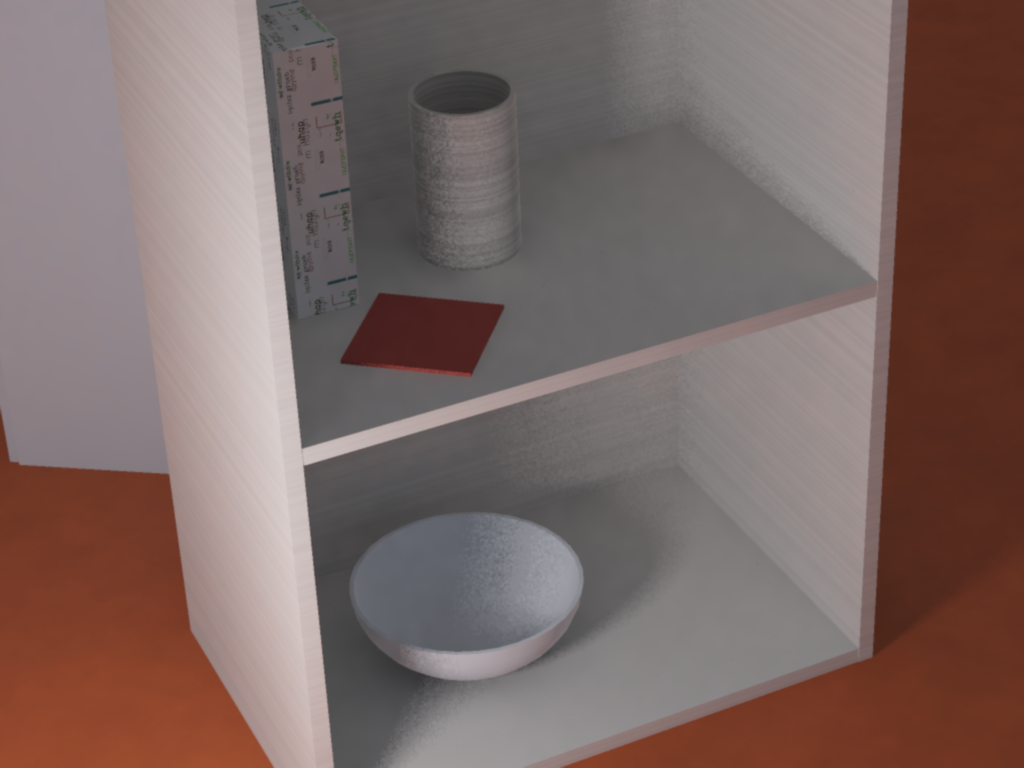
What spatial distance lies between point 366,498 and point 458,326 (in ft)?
0.981

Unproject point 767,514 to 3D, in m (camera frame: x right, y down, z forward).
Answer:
(0.184, 0.094, 1.743)

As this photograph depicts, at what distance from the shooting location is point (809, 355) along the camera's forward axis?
5.313 ft

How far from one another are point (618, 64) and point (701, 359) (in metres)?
0.241

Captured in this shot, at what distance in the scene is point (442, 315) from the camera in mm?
1490

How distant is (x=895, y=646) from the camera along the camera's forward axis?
1686mm

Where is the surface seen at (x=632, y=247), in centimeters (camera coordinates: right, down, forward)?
(7.7, -8.8, 155.8)

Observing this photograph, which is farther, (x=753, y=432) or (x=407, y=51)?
(x=753, y=432)

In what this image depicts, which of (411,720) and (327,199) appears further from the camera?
(411,720)

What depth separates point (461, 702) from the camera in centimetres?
163.6

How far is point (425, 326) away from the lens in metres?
1.480

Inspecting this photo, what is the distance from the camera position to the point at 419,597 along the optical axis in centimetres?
171.7

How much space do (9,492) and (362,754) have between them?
0.442 metres

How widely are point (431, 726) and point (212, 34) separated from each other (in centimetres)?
54.5

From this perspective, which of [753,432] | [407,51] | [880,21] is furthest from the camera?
[753,432]

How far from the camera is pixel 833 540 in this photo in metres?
1.659

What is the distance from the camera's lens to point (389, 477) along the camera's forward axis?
1744mm

